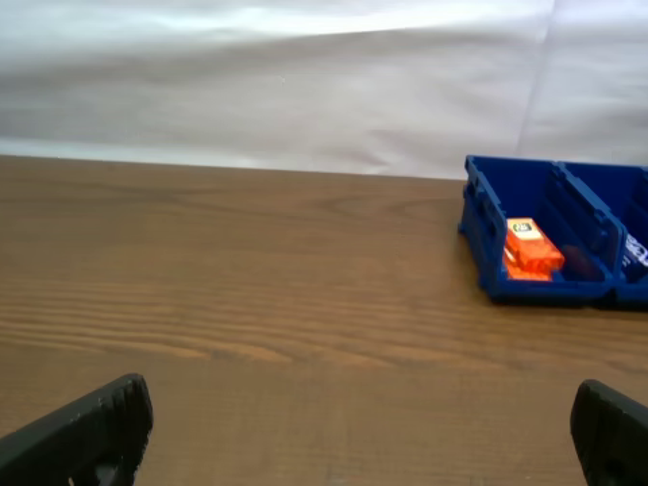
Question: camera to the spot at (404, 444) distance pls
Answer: 26.7 centimeters

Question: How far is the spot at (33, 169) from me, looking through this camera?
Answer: 60.5 centimeters

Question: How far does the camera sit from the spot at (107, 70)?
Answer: 57.4 centimeters

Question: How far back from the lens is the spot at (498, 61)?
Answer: 51.8 centimeters

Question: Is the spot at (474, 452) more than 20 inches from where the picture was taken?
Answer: Nope

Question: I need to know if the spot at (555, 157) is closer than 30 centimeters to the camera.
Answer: Nope

